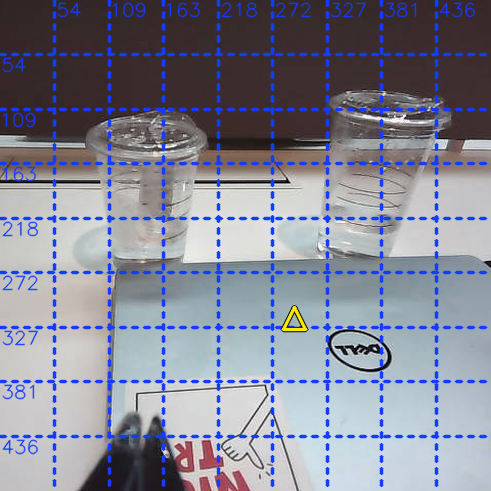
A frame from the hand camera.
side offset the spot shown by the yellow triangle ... Right by 8.4 cm
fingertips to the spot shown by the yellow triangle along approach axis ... 20.8 cm
